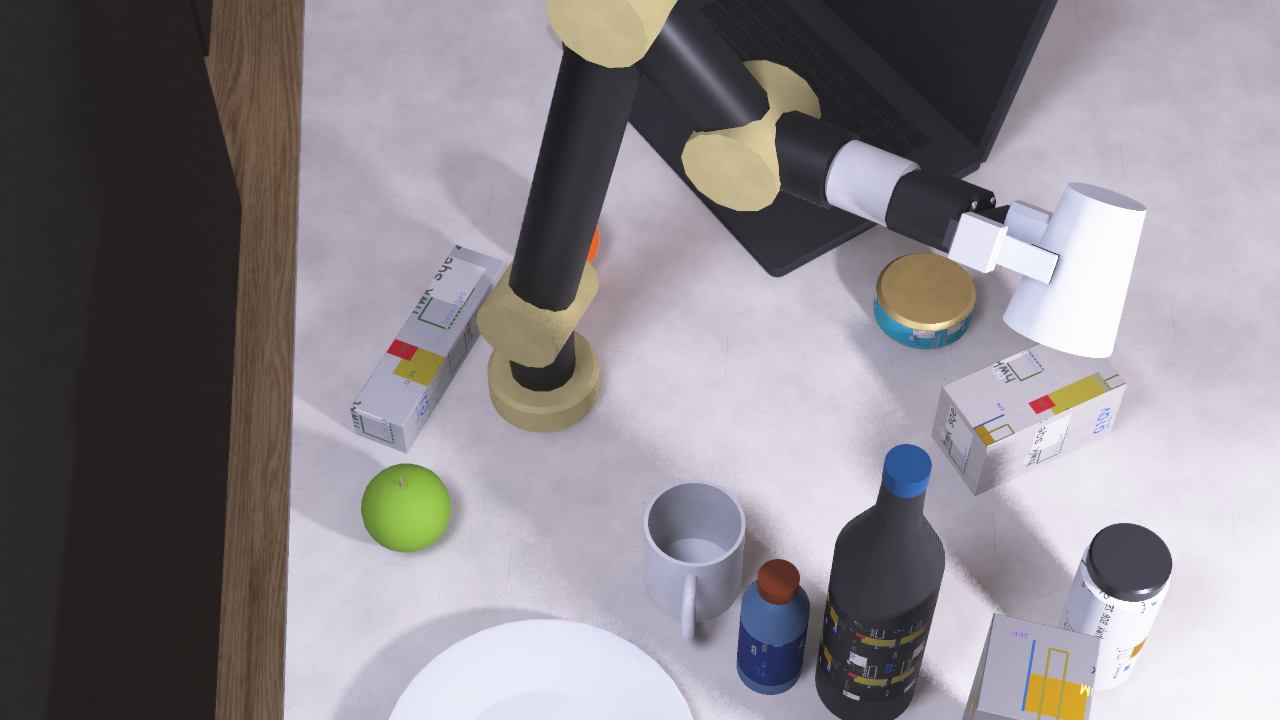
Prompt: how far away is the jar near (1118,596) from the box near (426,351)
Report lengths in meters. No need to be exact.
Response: 0.6

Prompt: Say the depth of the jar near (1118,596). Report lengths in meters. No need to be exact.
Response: 1.4

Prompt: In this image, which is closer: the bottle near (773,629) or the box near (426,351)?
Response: bottle

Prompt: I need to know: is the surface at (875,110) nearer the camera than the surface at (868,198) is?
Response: nope

